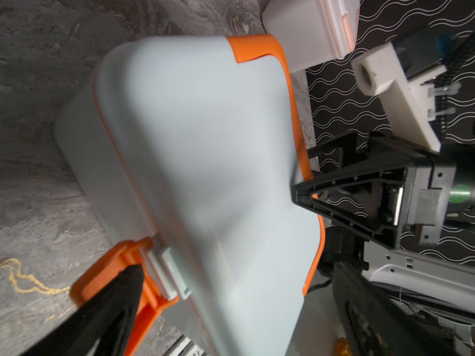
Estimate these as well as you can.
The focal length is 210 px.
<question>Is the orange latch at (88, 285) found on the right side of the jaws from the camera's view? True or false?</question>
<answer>False.</answer>
